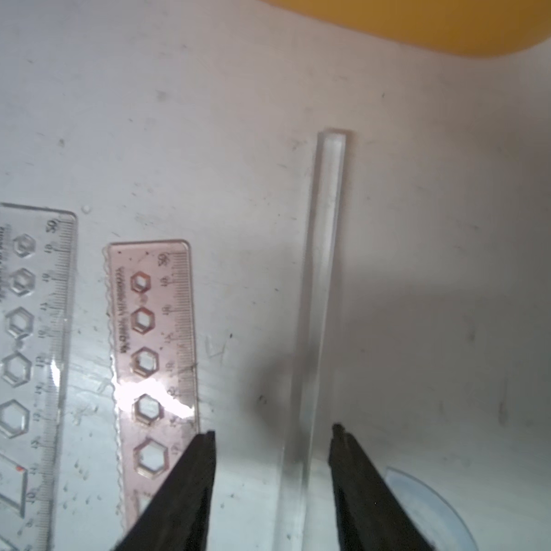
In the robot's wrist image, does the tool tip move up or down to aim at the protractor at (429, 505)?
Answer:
Down in the wrist-cam view.
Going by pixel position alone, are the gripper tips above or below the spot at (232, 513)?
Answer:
The gripper tips appear above the spot at (232, 513) in the camera image.
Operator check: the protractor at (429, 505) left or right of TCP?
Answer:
For the protractor at (429, 505), it's right.
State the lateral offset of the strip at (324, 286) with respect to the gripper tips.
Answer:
20 mm right, approximately.
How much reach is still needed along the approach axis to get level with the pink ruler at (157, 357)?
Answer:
Around 29 mm to go.
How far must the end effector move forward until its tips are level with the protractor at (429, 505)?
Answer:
Around 8 mm forward.
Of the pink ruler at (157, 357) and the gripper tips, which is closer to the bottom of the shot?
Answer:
The gripper tips are closer to the bottom edge than the pink ruler at (157, 357).
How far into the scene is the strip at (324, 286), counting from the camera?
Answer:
116 mm.
